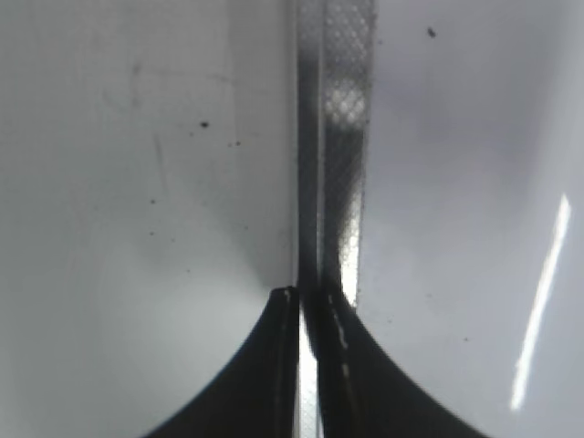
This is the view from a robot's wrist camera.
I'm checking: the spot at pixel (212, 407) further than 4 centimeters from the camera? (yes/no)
yes
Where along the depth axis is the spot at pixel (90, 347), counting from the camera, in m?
0.124 meters
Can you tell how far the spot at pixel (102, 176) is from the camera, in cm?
10.8 centimeters
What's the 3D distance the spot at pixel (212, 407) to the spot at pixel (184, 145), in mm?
59 millimeters
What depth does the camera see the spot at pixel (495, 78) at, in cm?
9.9 centimeters
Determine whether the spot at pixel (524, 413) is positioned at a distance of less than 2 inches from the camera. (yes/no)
no
